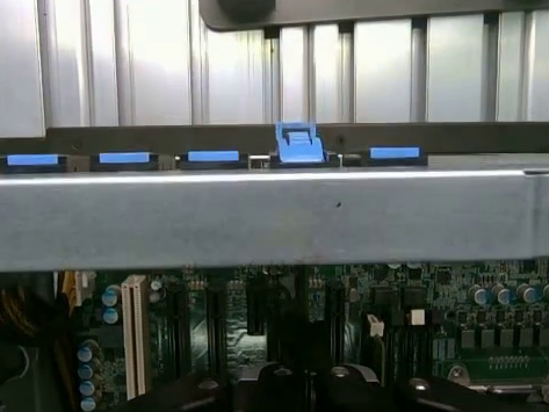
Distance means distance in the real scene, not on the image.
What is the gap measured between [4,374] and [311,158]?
166mm

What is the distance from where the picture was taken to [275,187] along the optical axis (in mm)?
82

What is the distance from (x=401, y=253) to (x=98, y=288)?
19.5cm

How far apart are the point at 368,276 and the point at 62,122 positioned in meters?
0.184

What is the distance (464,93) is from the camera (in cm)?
25.0

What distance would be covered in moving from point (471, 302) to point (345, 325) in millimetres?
69

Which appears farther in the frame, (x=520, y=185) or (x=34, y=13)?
(x=34, y=13)

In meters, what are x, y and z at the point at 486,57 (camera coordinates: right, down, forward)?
(0.117, -0.082, 0.248)

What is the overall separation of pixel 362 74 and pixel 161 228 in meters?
0.194

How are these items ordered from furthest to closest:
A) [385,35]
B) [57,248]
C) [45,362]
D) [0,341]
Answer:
[385,35] → [45,362] → [0,341] → [57,248]

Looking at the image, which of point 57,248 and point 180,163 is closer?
point 57,248

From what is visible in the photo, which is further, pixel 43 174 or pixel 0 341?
pixel 0 341

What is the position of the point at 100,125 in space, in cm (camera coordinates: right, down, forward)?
(-9.4, -4.4, 24.6)

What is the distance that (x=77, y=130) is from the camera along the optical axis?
9.17 inches

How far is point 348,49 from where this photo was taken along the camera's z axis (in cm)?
24.6

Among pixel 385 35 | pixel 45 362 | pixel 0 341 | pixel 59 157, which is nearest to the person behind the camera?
pixel 59 157

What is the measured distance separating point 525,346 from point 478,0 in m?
0.188

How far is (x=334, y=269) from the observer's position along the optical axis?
240 millimetres

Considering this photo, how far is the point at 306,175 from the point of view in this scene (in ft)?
0.271

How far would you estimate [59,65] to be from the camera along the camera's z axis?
0.799ft

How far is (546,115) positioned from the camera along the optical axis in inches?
9.91

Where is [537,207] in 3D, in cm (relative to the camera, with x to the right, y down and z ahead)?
(4.9, 0.0, 8.5)

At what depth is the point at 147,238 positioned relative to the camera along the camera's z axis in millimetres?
83
